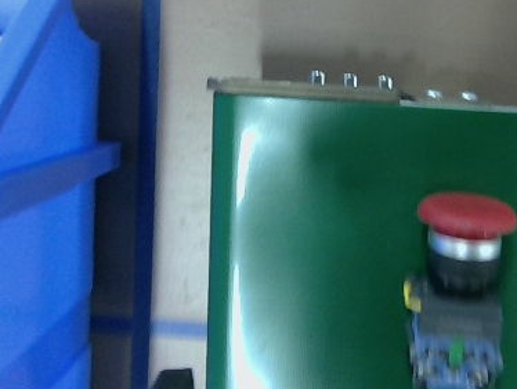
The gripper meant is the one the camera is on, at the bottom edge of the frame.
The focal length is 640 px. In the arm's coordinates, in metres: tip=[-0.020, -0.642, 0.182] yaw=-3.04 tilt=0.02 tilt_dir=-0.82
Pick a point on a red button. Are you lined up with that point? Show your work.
Red button: at (467, 216)
Where the gripper would land: (381, 256)
Offset right in the image ≈ 0.036 m
Offset up in the image ≈ 0.019 m
Image right, in the arm's axes = (cos(yaw), sin(yaw)) = (cos(-3.04), sin(-3.04)) = (-0.995, -0.101)
Image up, in the arm's axes = (-sin(yaw), cos(yaw)) = (0.101, -0.995)
Move = offset right × image right + offset up × image up = 0.036 × (-0.995, -0.101) + 0.019 × (0.101, -0.995) = (-0.034, -0.023) m
New position = tip + move = (-0.020, -0.642) + (-0.034, -0.023) = (-0.054, -0.665) m
Length of the move = √((-0.034)² + (-0.023)²) = 0.041 m
Lined up (within 0.02 m)? 0.041 ≥ 0.02, so no
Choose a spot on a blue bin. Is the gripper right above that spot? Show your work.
Blue bin: at (21, 158)
Where the gripper would land: (381, 256)
Offset right in the image ≈ -0.140 m
Offset up in the image ≈ 0.049 m
Image right, in the arm's axes = (cos(yaw), sin(yaw)) = (cos(-3.04), sin(-3.04)) = (-0.995, -0.101)
Image up, in the arm's axes = (-sin(yaw), cos(yaw)) = (0.101, -0.995)
Move = offset right × image right + offset up × image up = -0.140 × (-0.995, -0.101) + 0.049 × (0.101, -0.995) = (0.144, -0.035) m
New position = tip + move = (-0.020, -0.642) + (0.144, -0.035) = (0.124, -0.677) m
Length of the move = √(0.144² + (-0.035)²) = 0.148 m
Lined up (within 0.02 m)? 0.148 ≥ 0.02, so no
